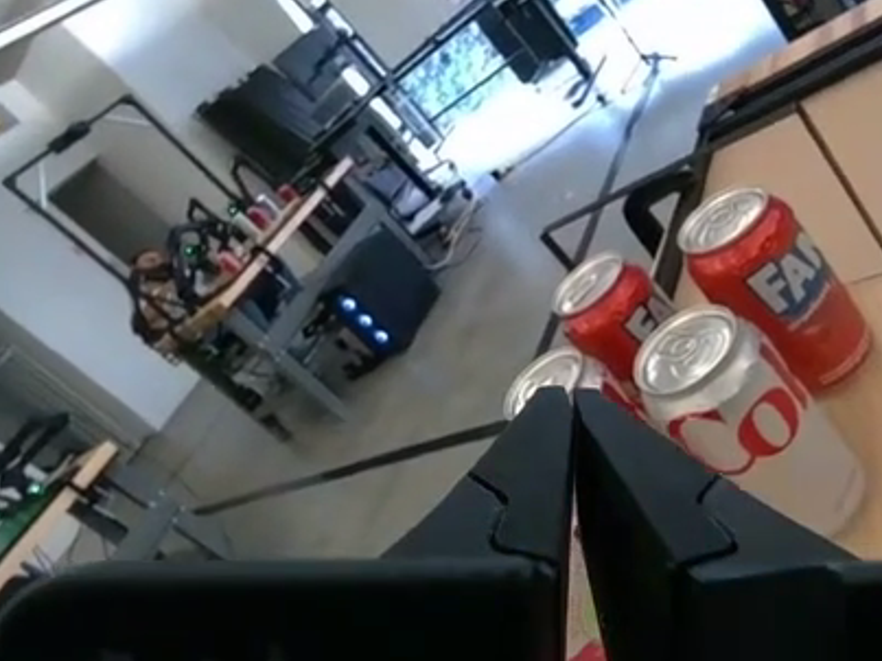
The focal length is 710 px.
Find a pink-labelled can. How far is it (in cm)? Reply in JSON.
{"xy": [729, 406], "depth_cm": 31.1}
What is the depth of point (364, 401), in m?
3.613
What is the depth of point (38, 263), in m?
4.185
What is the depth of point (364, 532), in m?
2.605
